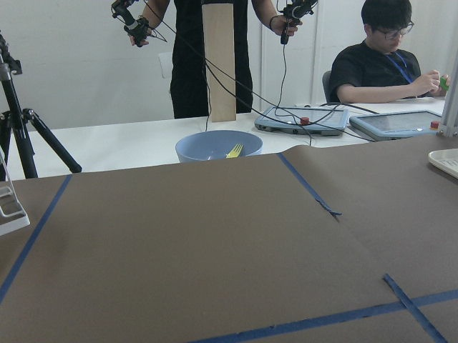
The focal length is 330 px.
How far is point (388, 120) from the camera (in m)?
1.07
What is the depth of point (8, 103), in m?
0.69
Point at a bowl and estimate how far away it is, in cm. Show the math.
Location: (207, 146)
Edge pixels: (175, 148), (261, 140)
Apparent size = sqrt((261 - 175)^2 + (148 - 140)^2) = 86 px
Actual size: about 19.7 cm
Distance from the camera = focal length * actual size / apparent size = 330 * 19.7 / 86 = 75.6 cm
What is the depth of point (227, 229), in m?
0.44
